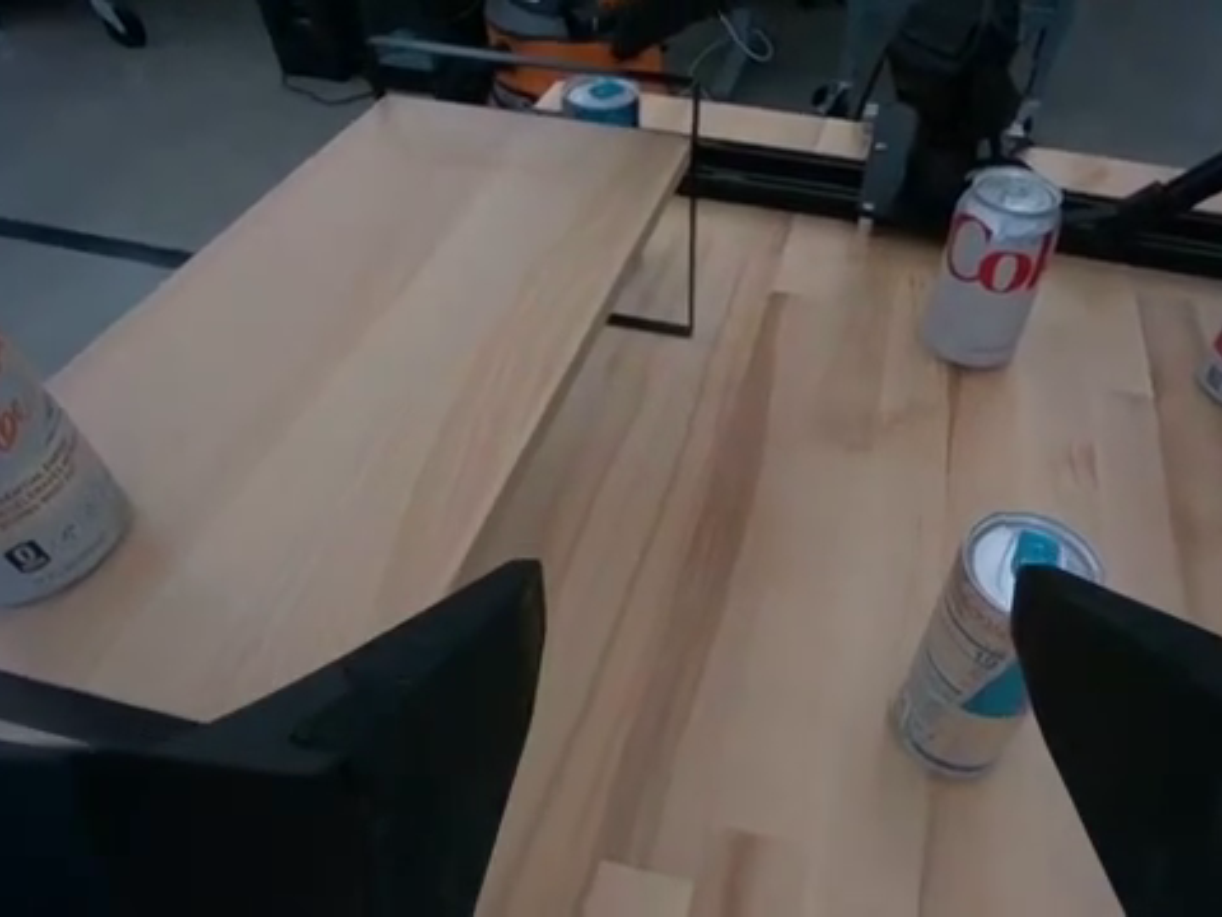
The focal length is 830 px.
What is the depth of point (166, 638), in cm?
25.0
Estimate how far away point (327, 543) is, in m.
0.276
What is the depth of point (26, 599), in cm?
24.7
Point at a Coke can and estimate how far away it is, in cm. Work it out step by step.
Position in the image: (1006, 217)
Edges: (960, 363), (1024, 170)
Span in pixels = √((1024 − 960)² + (363 − 170)²) = 203 px
Real span ≈ 12.8 cm
Depth = focal length × real span / span in pixels = 830 × 12.8 / 203 = 52.3 cm
